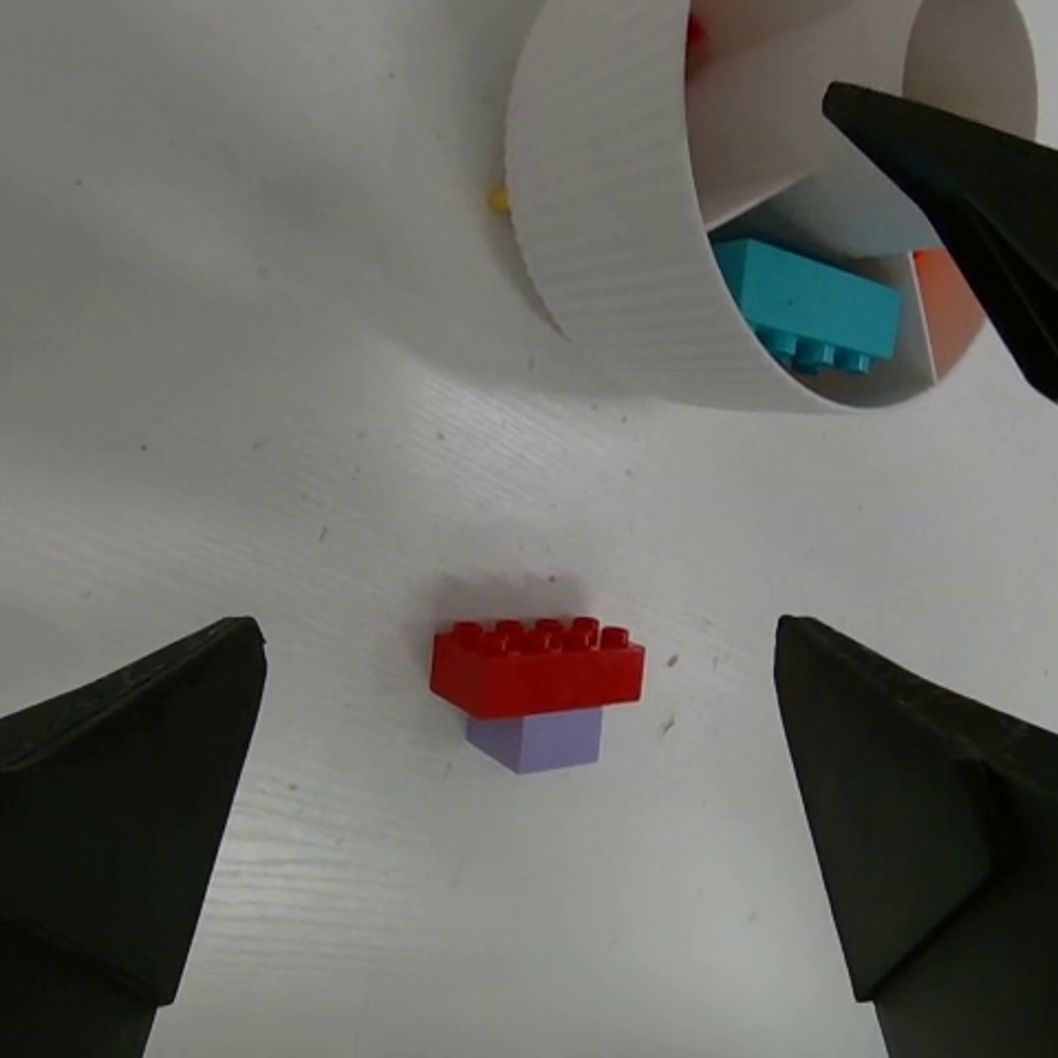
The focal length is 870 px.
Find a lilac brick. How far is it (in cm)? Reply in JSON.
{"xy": [563, 739], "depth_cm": 27.5}
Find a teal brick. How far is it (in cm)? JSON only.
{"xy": [821, 318], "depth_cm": 22.6}
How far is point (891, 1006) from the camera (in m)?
0.101
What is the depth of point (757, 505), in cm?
35.7
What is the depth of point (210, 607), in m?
0.235
